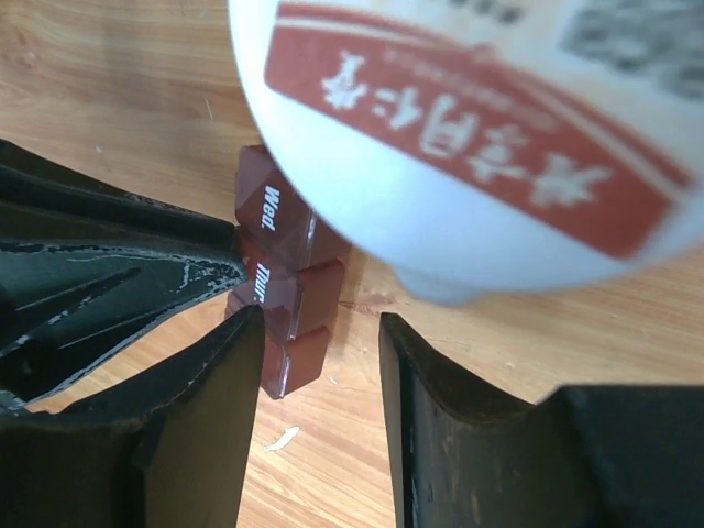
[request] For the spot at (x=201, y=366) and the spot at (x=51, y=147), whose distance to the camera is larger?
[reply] The spot at (x=51, y=147)
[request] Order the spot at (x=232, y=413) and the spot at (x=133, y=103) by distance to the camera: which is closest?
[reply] The spot at (x=232, y=413)
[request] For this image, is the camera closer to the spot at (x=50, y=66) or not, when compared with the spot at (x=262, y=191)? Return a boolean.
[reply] False
